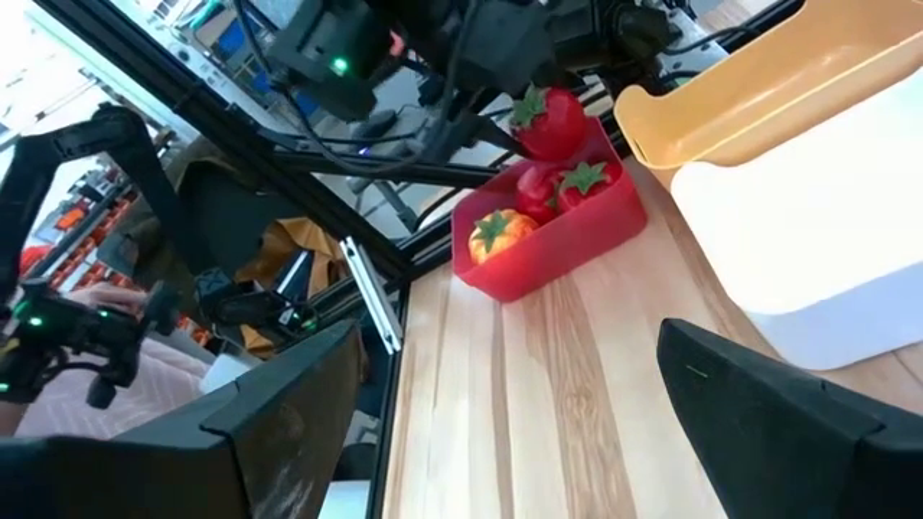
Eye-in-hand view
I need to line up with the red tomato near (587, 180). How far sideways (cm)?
Right 9.5 cm.
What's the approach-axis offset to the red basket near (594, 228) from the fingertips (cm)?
About 30.7 cm.
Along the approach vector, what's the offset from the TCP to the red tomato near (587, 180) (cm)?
About 31.9 cm.
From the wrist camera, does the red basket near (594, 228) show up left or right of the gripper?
Right.
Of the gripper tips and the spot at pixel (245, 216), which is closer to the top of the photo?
The spot at pixel (245, 216).
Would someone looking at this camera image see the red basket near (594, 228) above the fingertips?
Yes.
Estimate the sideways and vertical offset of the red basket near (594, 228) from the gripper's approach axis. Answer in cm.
Right 10.2 cm, down 6.3 cm.
